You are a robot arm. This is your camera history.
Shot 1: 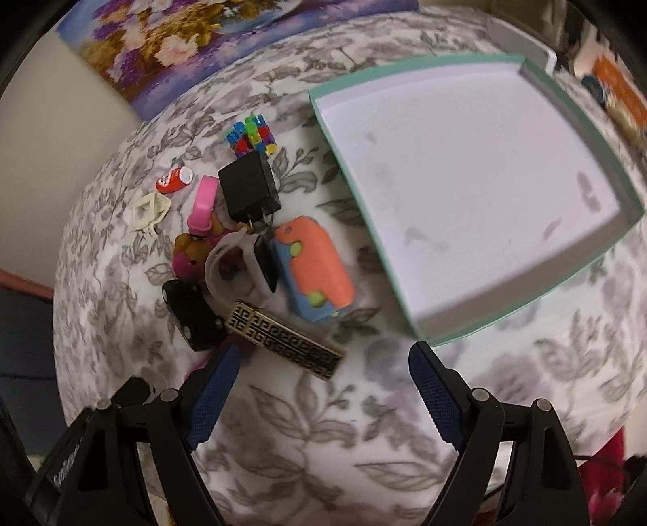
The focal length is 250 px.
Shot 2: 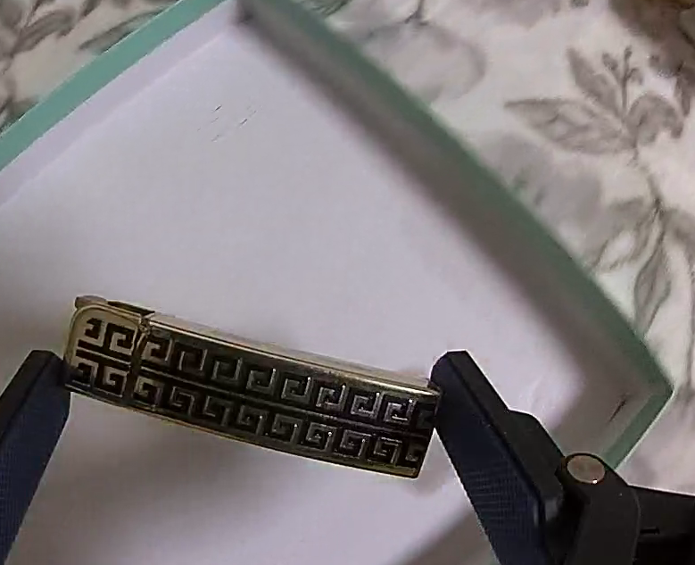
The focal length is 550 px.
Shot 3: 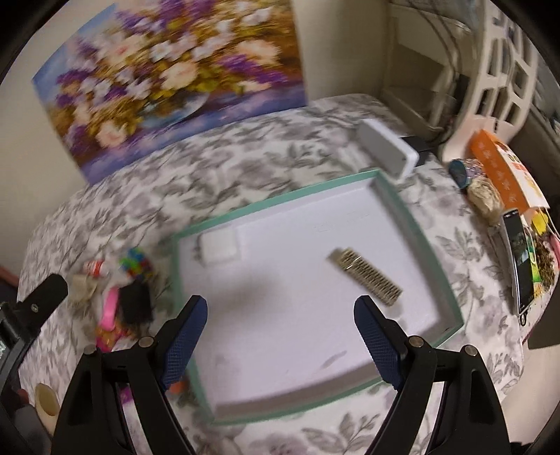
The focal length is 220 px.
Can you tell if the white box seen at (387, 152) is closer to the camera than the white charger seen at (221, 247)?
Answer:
No
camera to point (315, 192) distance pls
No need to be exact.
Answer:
266 millimeters
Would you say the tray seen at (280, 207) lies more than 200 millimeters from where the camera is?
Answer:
Yes
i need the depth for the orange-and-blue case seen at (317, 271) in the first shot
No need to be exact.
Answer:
154 millimeters
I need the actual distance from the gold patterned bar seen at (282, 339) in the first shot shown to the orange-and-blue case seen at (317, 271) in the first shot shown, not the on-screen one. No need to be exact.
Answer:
48 millimeters
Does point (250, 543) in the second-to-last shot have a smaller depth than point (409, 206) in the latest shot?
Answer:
Yes
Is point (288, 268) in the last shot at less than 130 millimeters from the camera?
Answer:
No
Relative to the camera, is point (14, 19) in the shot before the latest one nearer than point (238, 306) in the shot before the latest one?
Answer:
No
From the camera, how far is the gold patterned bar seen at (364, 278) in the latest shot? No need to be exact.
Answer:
210 millimeters
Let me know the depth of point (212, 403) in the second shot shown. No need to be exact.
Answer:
110 millimeters
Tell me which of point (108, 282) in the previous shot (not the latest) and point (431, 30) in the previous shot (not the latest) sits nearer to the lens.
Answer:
Point (108, 282) in the previous shot (not the latest)
